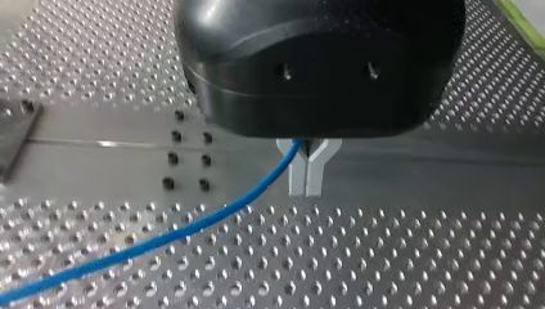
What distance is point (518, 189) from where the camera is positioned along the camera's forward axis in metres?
0.397

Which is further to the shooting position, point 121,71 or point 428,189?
point 121,71

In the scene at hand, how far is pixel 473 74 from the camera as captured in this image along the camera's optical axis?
54.2cm

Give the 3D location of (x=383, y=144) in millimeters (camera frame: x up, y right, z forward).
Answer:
(23, 114, 416)

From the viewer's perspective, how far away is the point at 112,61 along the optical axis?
1.469 feet

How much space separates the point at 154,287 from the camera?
10.97 inches

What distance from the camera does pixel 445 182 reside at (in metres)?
0.390

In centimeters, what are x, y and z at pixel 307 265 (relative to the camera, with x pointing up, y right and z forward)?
(-7.7, 2.4, 30.5)

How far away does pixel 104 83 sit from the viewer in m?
0.420

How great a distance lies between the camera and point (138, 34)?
1.615ft

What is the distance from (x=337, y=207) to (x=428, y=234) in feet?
0.269

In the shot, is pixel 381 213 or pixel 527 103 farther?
pixel 527 103

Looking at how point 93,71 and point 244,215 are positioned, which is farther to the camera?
point 93,71

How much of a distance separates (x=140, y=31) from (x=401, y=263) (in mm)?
413

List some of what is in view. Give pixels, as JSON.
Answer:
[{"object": "blue cable", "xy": [193, 225]}]

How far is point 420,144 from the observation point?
0.424m

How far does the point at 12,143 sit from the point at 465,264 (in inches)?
15.84

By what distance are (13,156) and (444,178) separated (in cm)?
39.8
